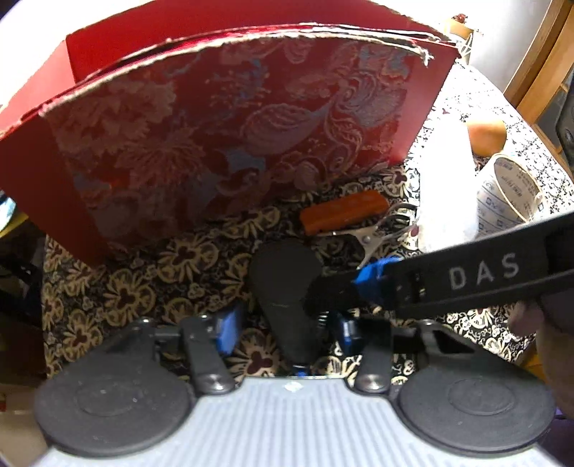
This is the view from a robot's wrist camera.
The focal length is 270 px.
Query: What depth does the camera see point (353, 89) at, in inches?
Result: 5.1 in or so.
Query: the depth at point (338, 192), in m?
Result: About 0.205 m from the camera.
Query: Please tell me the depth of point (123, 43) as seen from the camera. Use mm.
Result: 165 mm from the camera.
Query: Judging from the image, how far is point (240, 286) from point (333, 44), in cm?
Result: 14.4 cm
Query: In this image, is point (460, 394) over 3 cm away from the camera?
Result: yes
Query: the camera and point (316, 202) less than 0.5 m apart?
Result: yes
